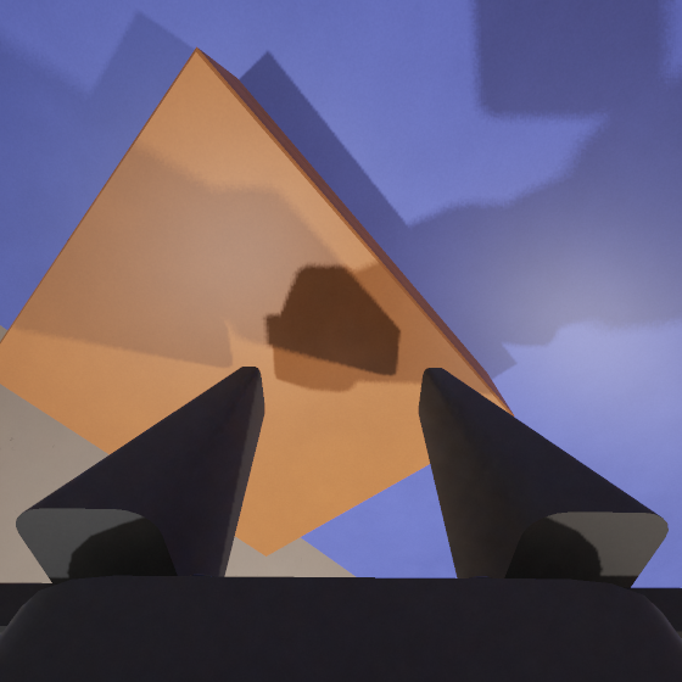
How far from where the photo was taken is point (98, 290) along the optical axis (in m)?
0.106

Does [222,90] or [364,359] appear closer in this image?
[222,90]

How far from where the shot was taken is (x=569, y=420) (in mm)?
157

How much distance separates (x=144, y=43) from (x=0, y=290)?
11.6 centimetres

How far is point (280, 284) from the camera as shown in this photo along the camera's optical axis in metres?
0.102

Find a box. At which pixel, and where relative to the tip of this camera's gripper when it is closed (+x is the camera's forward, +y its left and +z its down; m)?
(229, 294), offset (0.004, 0.035, -0.030)

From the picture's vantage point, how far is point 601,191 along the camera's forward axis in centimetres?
11.4

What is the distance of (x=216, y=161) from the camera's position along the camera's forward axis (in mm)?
88

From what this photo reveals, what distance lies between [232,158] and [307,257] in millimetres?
32

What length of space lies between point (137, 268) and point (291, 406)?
67mm

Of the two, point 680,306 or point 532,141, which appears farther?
point 680,306

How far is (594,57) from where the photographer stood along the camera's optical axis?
0.099m

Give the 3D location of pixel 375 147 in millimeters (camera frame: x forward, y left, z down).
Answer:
(112, -12, -64)

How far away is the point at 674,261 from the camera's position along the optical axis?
123 mm

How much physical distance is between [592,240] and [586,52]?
0.185 feet

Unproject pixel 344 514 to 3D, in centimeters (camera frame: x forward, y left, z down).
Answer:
(19.5, -0.2, 10.1)

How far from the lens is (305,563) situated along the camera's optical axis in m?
0.634

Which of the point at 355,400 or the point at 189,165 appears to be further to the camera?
the point at 355,400
